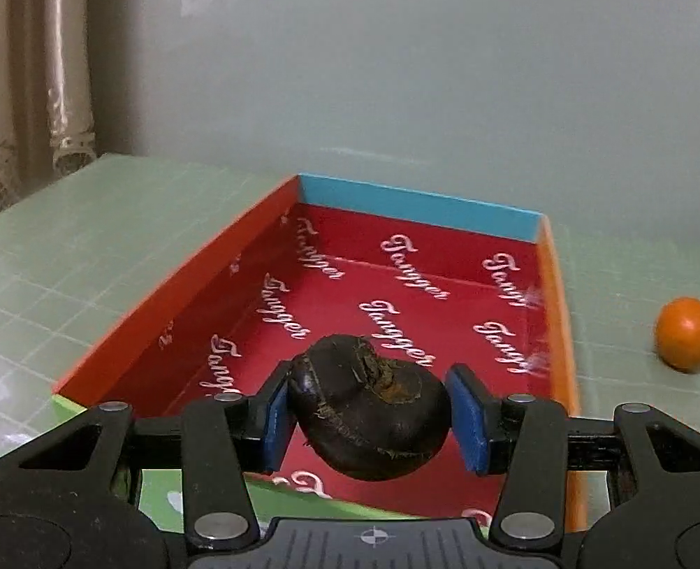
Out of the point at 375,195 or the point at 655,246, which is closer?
the point at 375,195

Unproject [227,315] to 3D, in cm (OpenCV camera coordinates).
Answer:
(-6.5, 1.7, 27.1)

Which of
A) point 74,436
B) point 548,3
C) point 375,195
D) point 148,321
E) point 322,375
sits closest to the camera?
point 74,436

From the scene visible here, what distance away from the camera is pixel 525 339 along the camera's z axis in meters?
0.285

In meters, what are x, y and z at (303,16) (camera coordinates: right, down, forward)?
(-0.049, -0.266, 0.472)

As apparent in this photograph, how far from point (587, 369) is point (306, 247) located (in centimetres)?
19.8

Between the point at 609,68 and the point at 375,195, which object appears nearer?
the point at 375,195

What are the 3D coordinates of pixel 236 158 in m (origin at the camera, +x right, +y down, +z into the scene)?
(-0.129, -0.140, 0.566)

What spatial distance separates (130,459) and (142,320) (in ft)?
0.379

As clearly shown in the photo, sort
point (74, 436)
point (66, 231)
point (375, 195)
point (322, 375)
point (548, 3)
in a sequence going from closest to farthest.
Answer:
1. point (74, 436)
2. point (322, 375)
3. point (375, 195)
4. point (66, 231)
5. point (548, 3)

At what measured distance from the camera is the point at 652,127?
419 mm

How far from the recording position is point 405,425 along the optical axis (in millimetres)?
120

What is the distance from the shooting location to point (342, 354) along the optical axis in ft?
0.427

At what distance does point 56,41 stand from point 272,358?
481 mm

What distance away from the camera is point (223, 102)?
54.1 cm

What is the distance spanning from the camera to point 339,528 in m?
0.064

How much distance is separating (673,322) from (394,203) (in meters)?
0.186

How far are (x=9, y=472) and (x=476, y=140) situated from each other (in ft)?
1.572

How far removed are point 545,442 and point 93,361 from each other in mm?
147

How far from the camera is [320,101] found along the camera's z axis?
50.8 centimetres

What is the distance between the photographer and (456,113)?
0.474 metres

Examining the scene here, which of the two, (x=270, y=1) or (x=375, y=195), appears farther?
(x=270, y=1)

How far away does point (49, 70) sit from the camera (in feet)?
1.635
